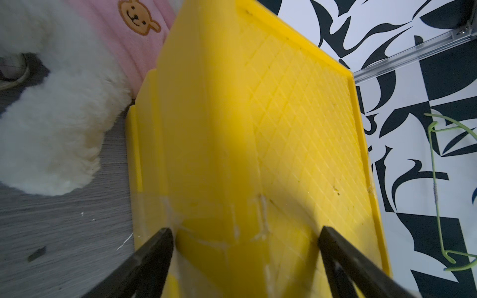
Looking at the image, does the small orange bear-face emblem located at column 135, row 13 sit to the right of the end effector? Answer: nope
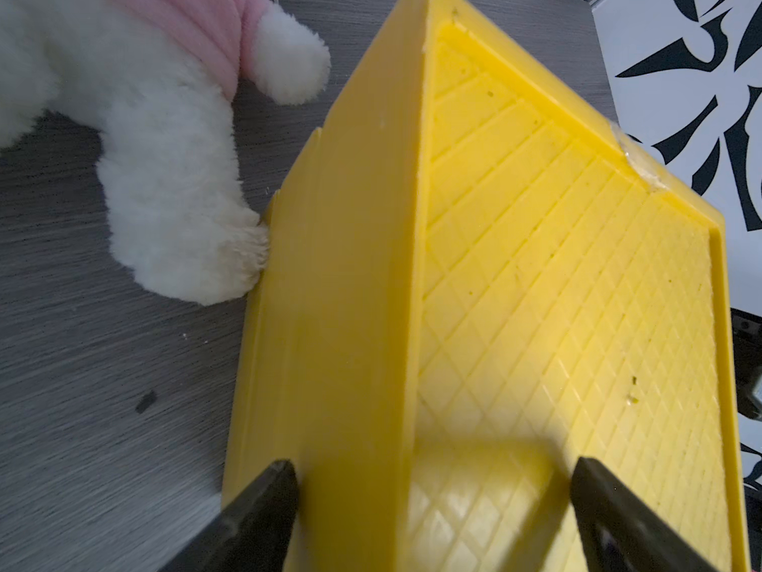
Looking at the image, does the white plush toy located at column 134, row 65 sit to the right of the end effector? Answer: nope
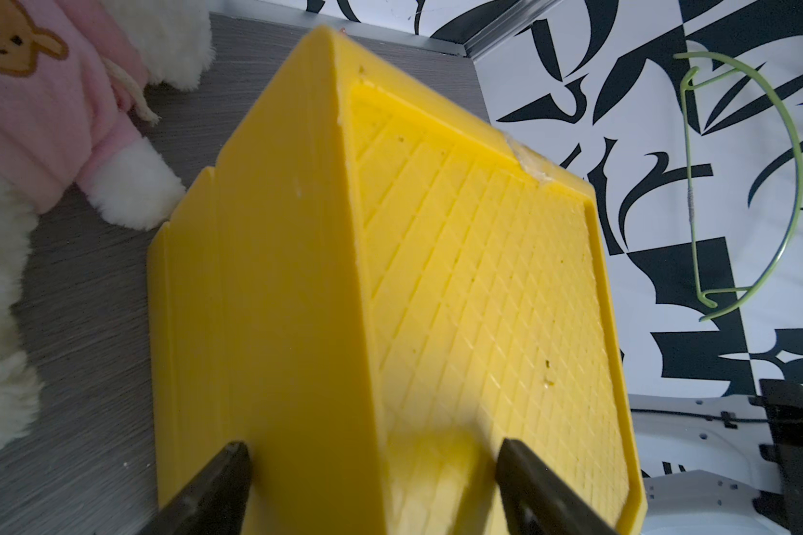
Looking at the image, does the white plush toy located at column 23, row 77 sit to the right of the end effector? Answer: nope
